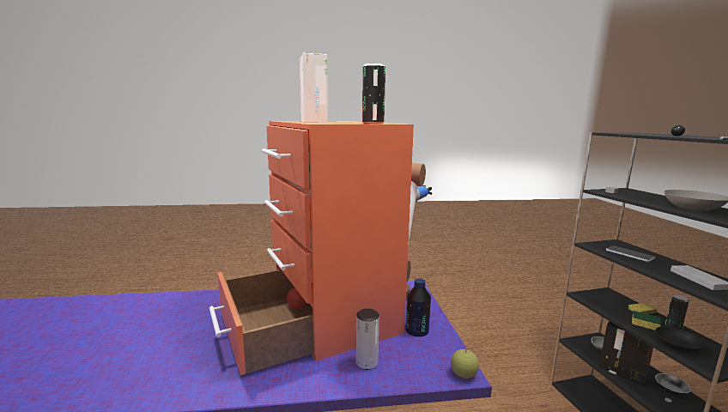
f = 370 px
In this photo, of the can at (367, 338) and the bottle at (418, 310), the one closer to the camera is the can.
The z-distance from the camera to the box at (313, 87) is 89.1 centimeters.
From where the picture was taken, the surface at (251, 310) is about 109.3 centimeters away.
